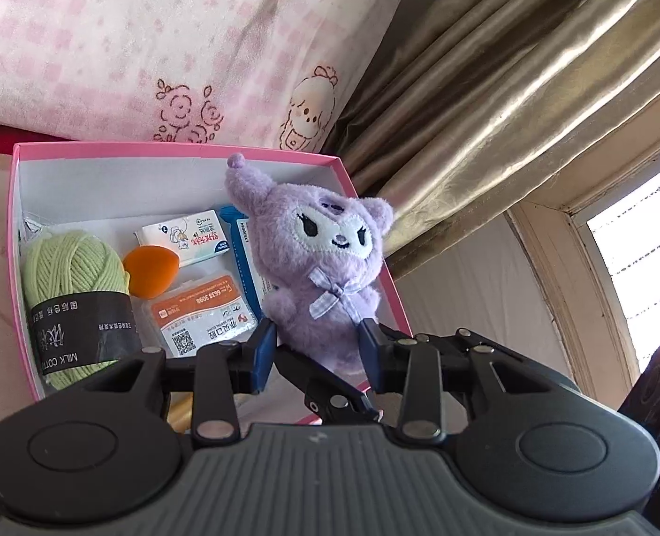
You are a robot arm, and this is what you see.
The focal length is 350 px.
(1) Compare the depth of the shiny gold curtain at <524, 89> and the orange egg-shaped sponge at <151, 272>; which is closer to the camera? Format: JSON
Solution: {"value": "orange egg-shaped sponge"}
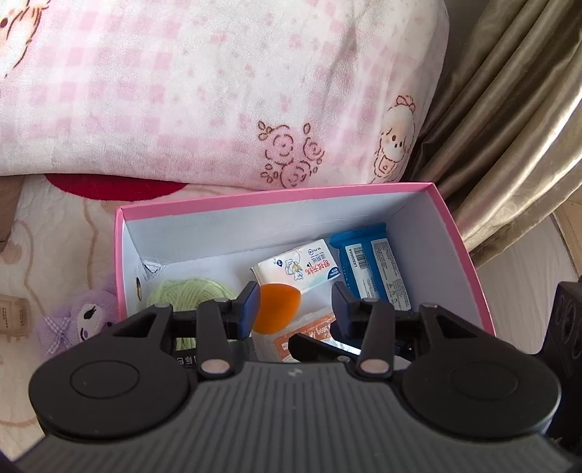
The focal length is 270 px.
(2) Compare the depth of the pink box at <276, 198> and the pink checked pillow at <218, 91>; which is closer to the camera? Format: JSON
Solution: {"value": "pink box"}
